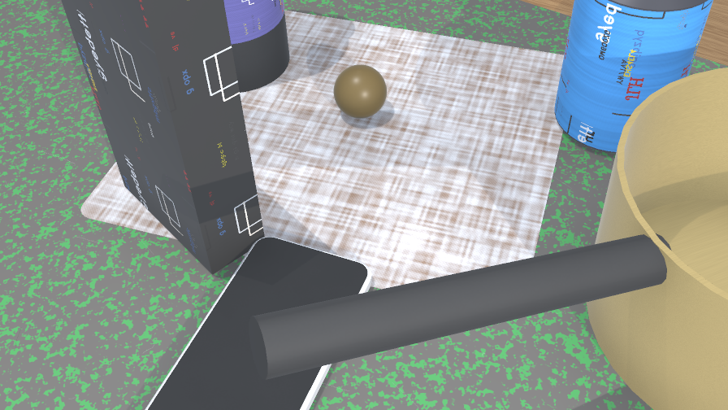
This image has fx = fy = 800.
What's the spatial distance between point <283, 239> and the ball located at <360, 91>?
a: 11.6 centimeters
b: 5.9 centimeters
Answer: a
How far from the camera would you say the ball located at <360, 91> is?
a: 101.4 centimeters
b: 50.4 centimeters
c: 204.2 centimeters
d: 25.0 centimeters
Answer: b
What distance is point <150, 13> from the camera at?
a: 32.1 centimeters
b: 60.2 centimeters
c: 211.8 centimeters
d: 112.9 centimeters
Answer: a
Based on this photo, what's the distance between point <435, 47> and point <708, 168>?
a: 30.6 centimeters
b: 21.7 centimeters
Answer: b
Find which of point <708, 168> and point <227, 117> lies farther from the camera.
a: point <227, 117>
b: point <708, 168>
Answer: b
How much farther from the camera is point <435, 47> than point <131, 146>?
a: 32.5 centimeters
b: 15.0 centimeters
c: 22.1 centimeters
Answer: b
